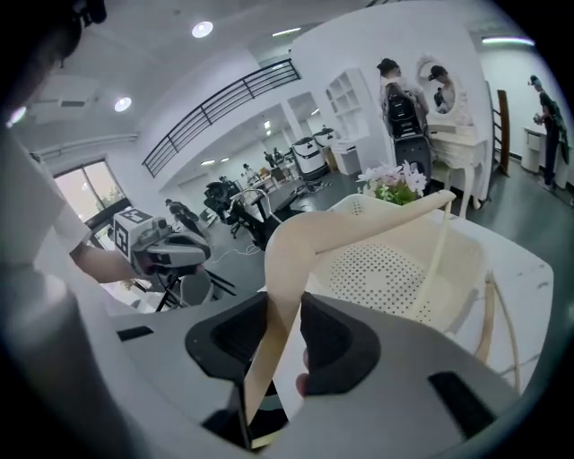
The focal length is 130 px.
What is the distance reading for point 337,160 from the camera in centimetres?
269.3

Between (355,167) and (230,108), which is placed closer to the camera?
(355,167)

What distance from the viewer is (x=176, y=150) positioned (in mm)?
3221

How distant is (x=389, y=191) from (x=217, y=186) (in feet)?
3.474

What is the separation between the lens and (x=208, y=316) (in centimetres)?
6.1

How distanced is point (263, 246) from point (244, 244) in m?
1.274

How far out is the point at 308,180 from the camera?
343.0 centimetres

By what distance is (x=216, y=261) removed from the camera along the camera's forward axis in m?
2.401

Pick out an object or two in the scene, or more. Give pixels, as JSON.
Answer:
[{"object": "perforated cream basket", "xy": [466, 270]}, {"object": "cream clothes hanger", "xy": [300, 238]}]

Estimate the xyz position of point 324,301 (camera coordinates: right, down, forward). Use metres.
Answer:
(0.026, 0.052, 0.086)

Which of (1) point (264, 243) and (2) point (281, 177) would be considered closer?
(1) point (264, 243)

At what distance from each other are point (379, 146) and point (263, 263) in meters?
2.630

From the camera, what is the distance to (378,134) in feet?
5.639

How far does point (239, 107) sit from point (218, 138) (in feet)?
3.640

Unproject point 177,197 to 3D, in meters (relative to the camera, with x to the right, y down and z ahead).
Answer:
(-4.106, -1.113, 4.173)

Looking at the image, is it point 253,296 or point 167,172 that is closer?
point 253,296

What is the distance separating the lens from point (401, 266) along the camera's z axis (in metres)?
0.278

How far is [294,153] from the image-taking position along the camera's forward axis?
322.9 cm
